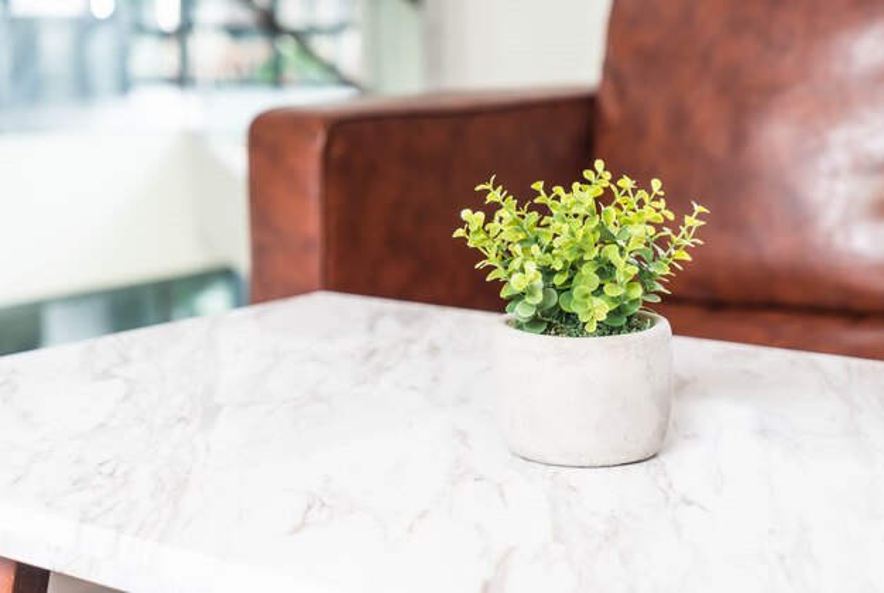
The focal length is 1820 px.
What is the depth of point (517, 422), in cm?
110.2
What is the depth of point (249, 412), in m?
1.208
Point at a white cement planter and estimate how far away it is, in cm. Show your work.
Position in the image: (583, 394)
Edge pixels: (497, 394), (671, 396)
Size in pixels = √((671 - 497)² + (396 - 394)²) = 174 px
Real size ≈ 10.4 cm
Distance from the camera = focal length × real size / size in pixels = 1820 × 10.4 / 174 = 108.8 cm
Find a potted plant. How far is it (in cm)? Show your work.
Position in the image: (582, 316)
Edge pixels: (585, 172), (588, 463)
Size in pixels = √((588 - 585)² + (463 - 172)²) = 291 px
Real size ≈ 17.5 cm
Distance from the camera = focal length × real size / size in pixels = 1820 × 17.5 / 291 = 109.5 cm
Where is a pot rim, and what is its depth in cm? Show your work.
Position in the image: (616, 338)
Edge pixels: (499, 325), (670, 329)
Size in pixels = √((670 - 499)² + (329 - 325)²) = 171 px
Real size ≈ 10.5 cm
Distance from the camera = focal length × real size / size in pixels = 1820 × 10.5 / 171 = 111.8 cm
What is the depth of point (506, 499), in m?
1.047
